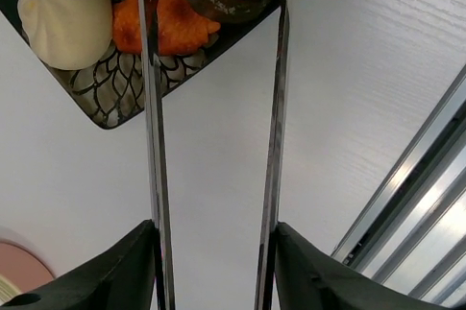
> Which way, left or right, should a helper shove the pale bun at pixel [65, 14], as seen by the camera, so the gap between it and the gripper shrinks?
right
> Sweeping your eyes across this photo in one direction, from which side, right or left, should you start so that the orange carrot at pixel [173, 24] is seen before the pale bun at pixel [65, 14]?
right
